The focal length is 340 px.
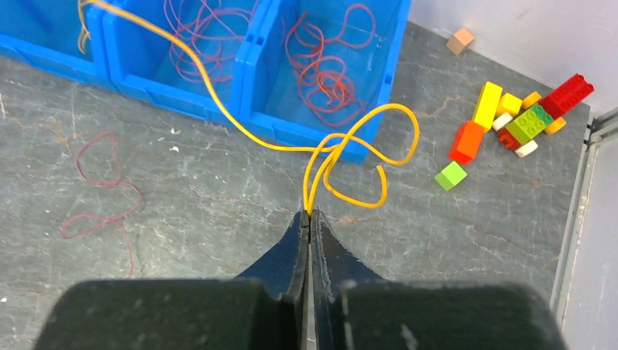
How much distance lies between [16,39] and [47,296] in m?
0.295

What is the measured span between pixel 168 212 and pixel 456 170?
356 mm

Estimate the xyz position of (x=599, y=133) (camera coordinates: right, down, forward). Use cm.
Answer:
(45.0, -6.4, 51.9)

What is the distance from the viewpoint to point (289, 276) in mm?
80

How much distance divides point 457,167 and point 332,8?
11.09 inches

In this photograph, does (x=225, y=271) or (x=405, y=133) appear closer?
(x=225, y=271)

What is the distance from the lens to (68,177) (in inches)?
15.98

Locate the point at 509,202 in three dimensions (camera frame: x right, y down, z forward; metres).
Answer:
(0.267, 0.037, 0.448)

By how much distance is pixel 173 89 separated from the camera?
0.395 metres

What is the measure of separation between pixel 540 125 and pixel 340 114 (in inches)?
10.21

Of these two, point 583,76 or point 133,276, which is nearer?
point 133,276

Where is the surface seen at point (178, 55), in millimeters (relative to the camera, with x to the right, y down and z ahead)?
(-178, -163, 467)

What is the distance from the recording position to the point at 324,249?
98 mm

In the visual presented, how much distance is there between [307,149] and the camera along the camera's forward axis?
417 millimetres

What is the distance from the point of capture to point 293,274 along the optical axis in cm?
8.1

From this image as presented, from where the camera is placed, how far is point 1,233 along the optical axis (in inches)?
14.92

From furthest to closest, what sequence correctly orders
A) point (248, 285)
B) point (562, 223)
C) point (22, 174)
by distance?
point (562, 223) > point (22, 174) > point (248, 285)

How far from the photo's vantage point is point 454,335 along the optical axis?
0.030 meters

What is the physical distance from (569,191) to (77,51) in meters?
0.696

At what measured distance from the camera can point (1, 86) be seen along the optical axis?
43.6 cm

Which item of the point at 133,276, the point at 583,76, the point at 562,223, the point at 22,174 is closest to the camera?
the point at 133,276

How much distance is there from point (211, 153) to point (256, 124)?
0.081 meters

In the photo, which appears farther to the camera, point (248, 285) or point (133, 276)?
point (133, 276)
